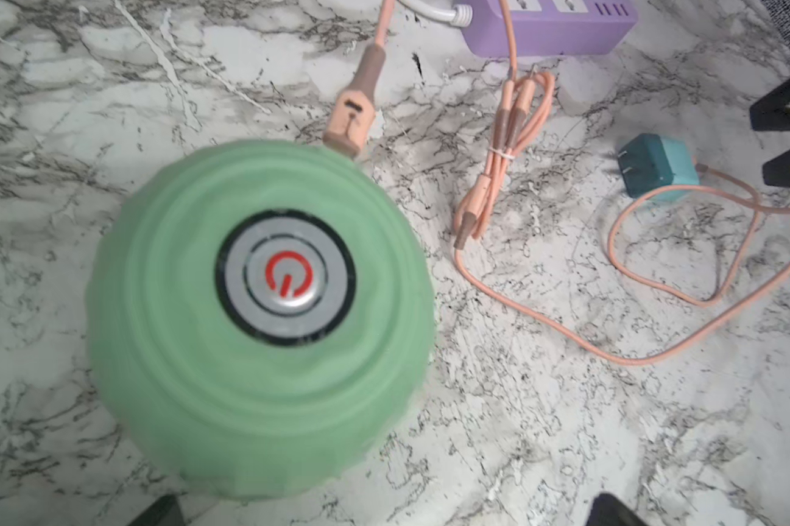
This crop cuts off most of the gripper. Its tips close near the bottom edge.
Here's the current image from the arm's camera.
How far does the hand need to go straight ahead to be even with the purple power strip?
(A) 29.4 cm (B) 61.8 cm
(A)
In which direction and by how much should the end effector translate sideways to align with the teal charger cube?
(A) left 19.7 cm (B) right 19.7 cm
(B)
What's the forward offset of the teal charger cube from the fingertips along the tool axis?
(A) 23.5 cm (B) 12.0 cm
(A)
